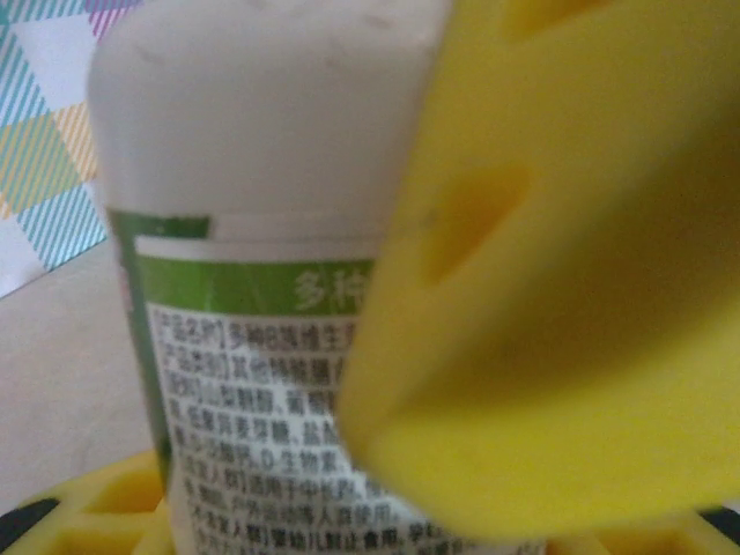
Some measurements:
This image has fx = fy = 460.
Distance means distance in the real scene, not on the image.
how far between the spot at pixel (63, 27) and the spot at pixel (150, 505) Roughly 62.2 cm
From the camera, how far is the spot at pixel (51, 364)? Roughly 41.9 cm
What depth does the camera see the spot at pixel (150, 505) at? Roughly 7.2 cm
Depth of the spot at pixel (115, 509) from the viewer? Roughly 6.8 cm
